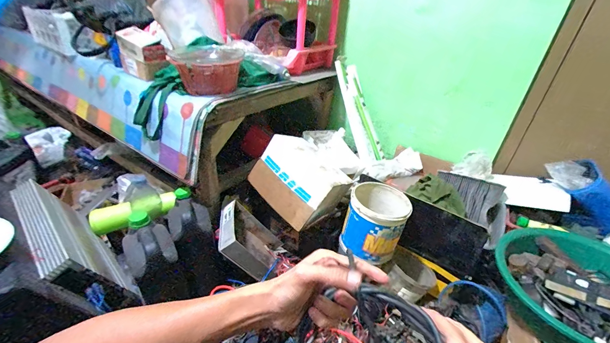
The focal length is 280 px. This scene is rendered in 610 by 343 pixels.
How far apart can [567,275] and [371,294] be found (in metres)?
0.660

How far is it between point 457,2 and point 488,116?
0.454 meters

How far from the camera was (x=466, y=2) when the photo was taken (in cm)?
101.5

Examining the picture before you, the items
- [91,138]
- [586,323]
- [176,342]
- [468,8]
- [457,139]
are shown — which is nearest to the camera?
[176,342]

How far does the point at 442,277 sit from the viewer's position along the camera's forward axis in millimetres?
882

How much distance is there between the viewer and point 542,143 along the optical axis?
0.989 metres

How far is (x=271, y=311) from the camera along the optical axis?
0.979 feet

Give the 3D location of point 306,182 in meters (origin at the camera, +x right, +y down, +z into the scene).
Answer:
(0.005, 0.033, 0.856)

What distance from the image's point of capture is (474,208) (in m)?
0.896

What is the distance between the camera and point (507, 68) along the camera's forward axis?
102.6 centimetres

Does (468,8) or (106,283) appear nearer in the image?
(106,283)

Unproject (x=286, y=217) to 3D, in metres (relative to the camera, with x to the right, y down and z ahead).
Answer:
(-0.059, 0.145, 0.870)

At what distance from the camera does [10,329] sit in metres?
0.499

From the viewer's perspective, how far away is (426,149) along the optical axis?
1261mm

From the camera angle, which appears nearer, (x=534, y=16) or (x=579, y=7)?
(x=579, y=7)

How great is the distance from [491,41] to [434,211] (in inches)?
26.81

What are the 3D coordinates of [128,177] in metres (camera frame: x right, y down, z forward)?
(-0.646, 0.020, 1.011)

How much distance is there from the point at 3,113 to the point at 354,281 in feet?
8.463

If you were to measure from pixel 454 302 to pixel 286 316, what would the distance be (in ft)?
2.595

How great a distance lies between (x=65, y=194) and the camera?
122.4 centimetres

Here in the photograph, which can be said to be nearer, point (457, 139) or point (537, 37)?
point (537, 37)

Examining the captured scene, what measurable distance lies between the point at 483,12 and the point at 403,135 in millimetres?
526

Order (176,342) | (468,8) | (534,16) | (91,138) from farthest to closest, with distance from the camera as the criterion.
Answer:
(91,138), (468,8), (534,16), (176,342)
